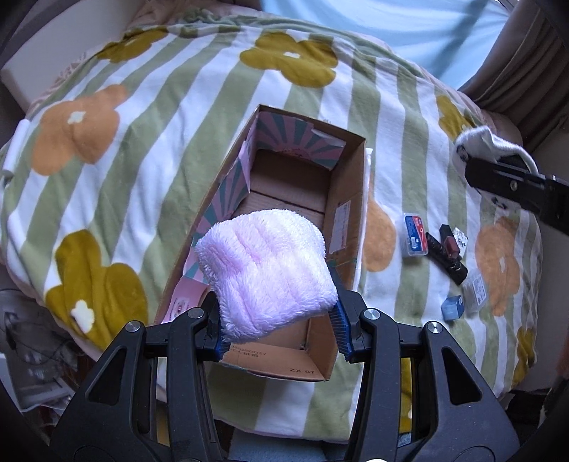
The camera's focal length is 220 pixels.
Tell me which of pixel (210, 54) and the cardboard box at (341, 199) sits nearer to the lens.
Answer: The cardboard box at (341, 199)
How far are the cardboard box at (341, 199) and the pink fluffy sock at (267, 274) from each other?
Answer: 247 mm
What is the true 3D distance from pixel (331, 192) to pixel (386, 221)?
Answer: 122 mm
If you measured from the camera, would the pink fluffy sock at (267, 274) or pixel (439, 90) be closer?
Answer: The pink fluffy sock at (267, 274)
